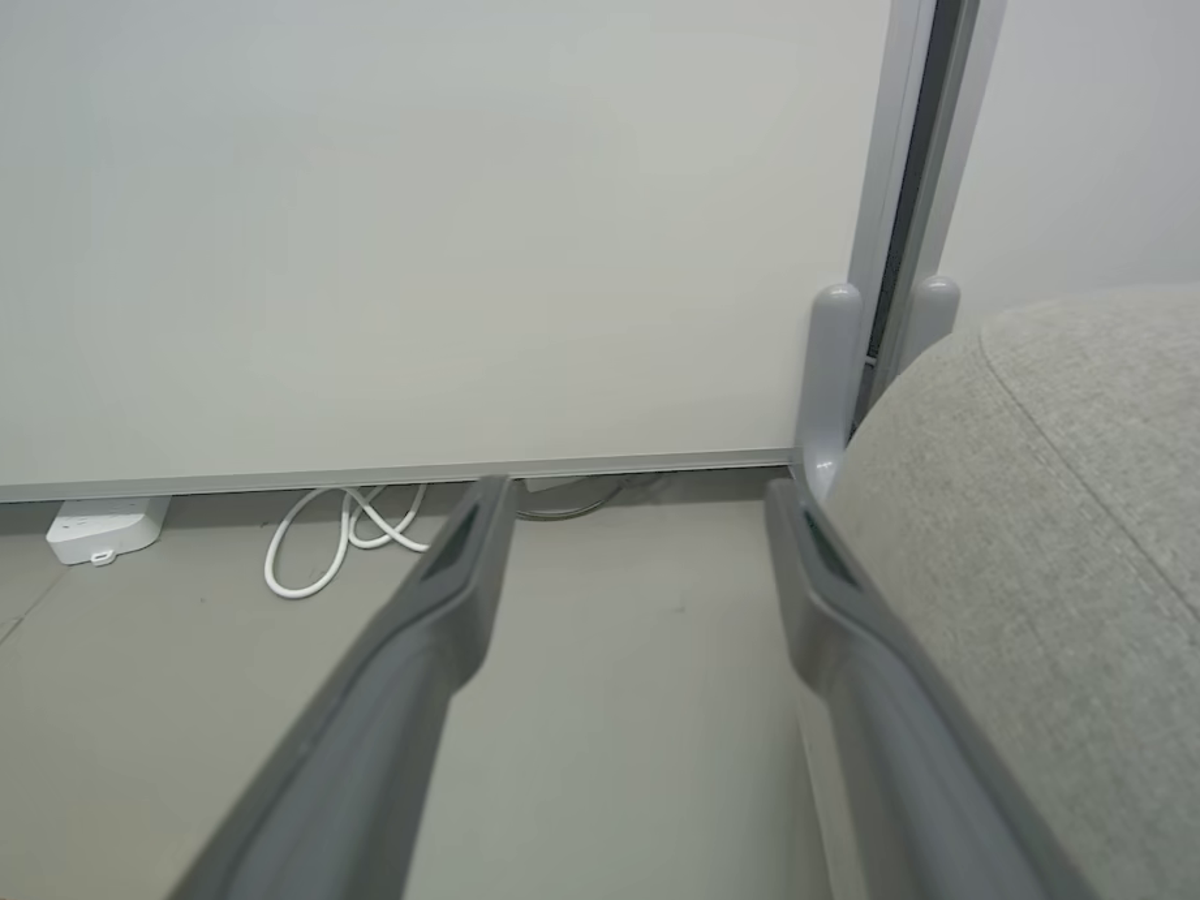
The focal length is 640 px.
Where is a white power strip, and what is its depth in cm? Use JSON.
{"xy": [104, 533], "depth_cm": 61.1}
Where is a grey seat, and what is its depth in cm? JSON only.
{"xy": [1185, 547], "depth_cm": 14.3}
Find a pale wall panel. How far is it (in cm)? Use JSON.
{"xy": [338, 235], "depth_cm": 46.5}
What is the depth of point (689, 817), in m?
0.418
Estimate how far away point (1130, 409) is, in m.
0.180
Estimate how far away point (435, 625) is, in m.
0.077
